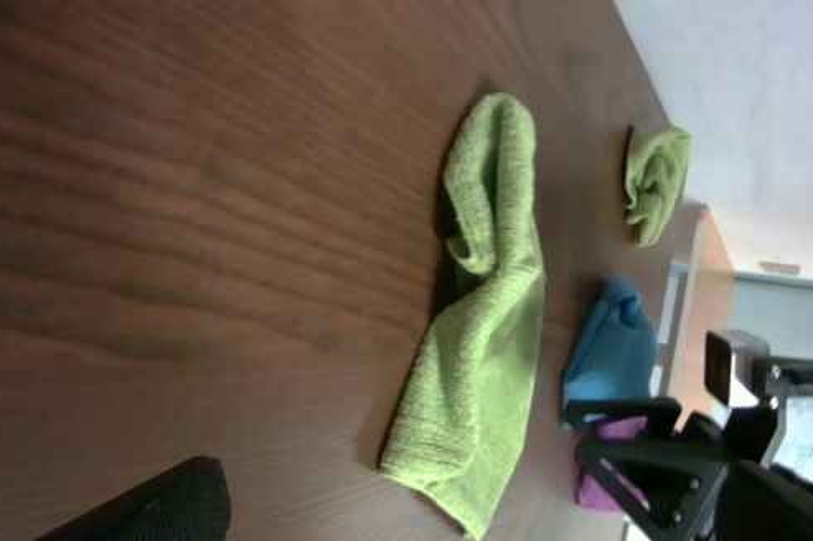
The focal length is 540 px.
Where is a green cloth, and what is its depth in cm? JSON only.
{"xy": [457, 431], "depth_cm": 34.3}
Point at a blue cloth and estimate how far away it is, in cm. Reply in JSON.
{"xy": [607, 371], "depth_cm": 57.4}
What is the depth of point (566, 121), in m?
0.481
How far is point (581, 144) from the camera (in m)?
0.524
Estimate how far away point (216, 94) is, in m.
0.193
